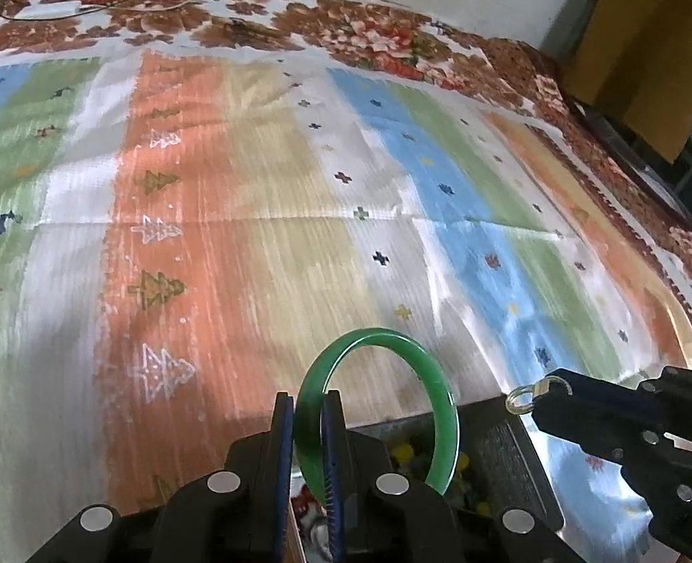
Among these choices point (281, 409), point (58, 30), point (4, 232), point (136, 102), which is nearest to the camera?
point (281, 409)

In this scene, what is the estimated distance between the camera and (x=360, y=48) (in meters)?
0.781

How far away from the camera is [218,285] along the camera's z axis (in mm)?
295

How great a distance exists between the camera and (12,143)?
1.042ft

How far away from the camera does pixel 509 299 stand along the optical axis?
0.400m

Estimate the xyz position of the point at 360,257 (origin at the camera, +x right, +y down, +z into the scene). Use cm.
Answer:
(1.3, -2.1, 36.1)

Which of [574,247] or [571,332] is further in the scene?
[574,247]

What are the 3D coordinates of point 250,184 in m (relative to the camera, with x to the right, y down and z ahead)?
(-0.091, -0.095, 0.381)

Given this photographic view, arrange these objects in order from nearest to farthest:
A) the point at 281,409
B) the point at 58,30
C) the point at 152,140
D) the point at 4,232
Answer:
the point at 281,409
the point at 4,232
the point at 152,140
the point at 58,30

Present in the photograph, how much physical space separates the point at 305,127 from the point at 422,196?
168 millimetres

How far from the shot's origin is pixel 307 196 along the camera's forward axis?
39.2cm

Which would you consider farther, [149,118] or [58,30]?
[58,30]

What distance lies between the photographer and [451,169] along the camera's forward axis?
0.542 metres

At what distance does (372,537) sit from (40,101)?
1.888ft

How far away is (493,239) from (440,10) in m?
0.926

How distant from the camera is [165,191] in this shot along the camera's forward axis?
342mm

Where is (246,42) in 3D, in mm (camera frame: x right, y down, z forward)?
(-171, -441, 642)

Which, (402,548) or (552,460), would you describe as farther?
(552,460)

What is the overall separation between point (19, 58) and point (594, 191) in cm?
113.4

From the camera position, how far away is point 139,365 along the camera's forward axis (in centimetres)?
22.7

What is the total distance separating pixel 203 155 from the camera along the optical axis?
1.288ft

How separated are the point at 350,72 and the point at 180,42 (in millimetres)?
315

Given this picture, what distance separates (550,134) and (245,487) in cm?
108.5
